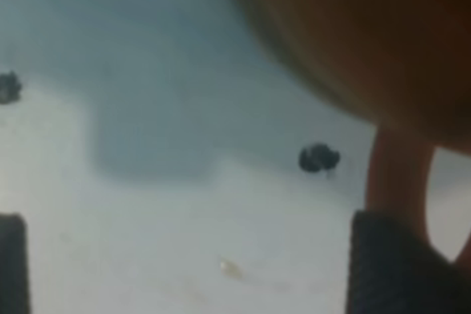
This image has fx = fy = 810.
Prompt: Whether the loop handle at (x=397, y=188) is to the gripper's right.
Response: yes

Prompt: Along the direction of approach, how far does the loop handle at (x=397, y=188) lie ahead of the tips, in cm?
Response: roughly 3.4 centimetres

